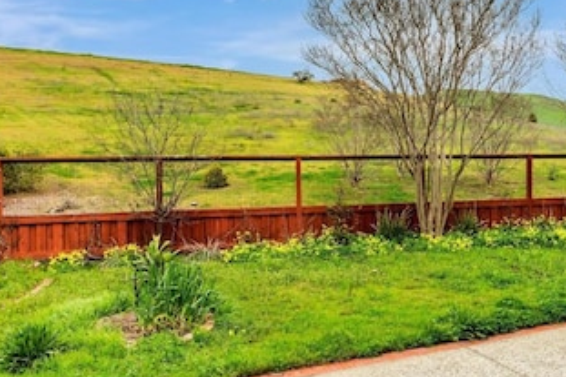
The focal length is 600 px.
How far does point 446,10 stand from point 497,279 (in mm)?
3497

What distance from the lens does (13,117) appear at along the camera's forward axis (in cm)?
2385

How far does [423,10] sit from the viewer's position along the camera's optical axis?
697cm

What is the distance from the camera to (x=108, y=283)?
18.8 feet

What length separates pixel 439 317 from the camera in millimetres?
4117

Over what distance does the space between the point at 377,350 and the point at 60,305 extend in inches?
101

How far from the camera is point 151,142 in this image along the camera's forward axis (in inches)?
289

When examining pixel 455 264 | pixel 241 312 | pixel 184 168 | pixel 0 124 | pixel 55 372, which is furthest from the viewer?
pixel 0 124

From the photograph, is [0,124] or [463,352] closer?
[463,352]

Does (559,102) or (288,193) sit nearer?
(559,102)

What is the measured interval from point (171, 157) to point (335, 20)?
2.58 meters

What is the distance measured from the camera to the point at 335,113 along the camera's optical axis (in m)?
12.7

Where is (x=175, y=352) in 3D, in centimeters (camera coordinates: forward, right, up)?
(373, -60, -96)

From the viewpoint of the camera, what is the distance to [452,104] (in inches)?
283

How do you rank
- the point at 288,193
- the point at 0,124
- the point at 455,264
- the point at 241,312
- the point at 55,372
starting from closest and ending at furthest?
1. the point at 55,372
2. the point at 241,312
3. the point at 455,264
4. the point at 288,193
5. the point at 0,124

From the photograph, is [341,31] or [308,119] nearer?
[341,31]

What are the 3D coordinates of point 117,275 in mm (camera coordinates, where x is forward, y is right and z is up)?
(6012, -1508, -810)

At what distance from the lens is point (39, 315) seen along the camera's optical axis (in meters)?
4.69

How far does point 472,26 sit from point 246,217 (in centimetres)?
358

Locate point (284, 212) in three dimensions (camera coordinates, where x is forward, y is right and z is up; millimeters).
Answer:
(7287, 55, -276)

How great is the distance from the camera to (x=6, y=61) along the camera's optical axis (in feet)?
124

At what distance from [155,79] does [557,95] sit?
27.4m

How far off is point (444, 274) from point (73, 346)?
3.21 meters
